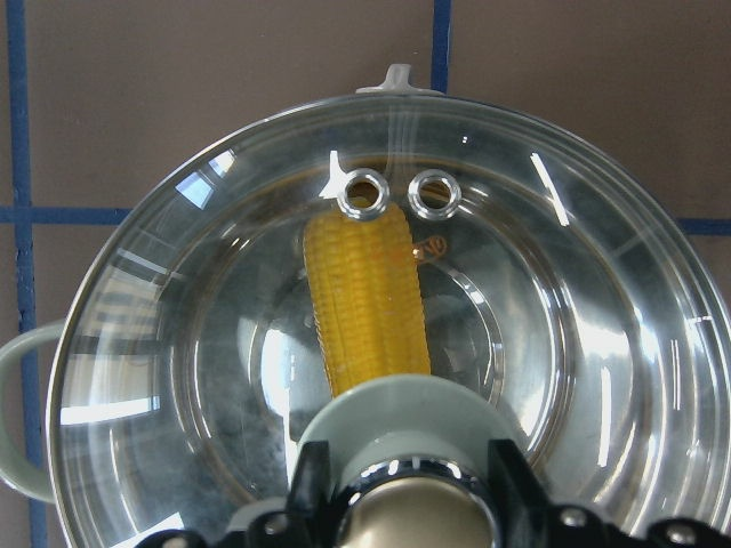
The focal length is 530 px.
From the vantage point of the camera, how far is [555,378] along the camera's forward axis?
26.7cm

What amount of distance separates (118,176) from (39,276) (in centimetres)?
7.6

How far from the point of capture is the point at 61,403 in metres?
0.18

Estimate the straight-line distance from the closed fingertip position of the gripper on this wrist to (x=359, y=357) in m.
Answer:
0.07

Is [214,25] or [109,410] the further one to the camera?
[214,25]

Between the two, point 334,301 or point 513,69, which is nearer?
point 334,301

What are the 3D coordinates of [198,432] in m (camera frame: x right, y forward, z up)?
(-0.079, 0.240, -0.074)

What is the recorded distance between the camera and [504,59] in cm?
30.9

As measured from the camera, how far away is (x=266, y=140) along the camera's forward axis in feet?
0.61

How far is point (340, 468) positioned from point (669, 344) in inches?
5.26

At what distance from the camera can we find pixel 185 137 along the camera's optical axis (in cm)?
30.5

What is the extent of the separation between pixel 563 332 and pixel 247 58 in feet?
0.75

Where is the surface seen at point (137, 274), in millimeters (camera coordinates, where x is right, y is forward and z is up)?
(-84, 188, -1)

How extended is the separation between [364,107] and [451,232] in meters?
0.10

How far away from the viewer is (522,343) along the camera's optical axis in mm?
276

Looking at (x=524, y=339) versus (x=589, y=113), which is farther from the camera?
(x=589, y=113)

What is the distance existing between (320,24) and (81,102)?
14.3cm

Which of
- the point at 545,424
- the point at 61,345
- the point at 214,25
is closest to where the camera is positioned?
the point at 61,345

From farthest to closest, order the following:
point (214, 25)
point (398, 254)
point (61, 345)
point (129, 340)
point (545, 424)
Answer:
point (214, 25) > point (545, 424) > point (398, 254) > point (129, 340) > point (61, 345)

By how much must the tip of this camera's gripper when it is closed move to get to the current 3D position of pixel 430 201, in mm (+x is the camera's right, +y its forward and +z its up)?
(13, 63, 89)

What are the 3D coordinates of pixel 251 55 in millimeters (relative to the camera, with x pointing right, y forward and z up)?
(-69, 302, 123)

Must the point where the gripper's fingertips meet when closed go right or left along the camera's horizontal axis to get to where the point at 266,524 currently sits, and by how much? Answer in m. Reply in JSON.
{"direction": "left", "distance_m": 0.033}

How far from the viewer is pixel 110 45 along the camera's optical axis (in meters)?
0.30

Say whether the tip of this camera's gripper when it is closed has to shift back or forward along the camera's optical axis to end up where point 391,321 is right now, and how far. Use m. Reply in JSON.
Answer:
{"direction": "forward", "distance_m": 0.065}

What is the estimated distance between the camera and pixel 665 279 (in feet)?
0.63

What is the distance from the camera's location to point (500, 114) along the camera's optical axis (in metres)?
0.19

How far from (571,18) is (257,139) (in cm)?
22.4
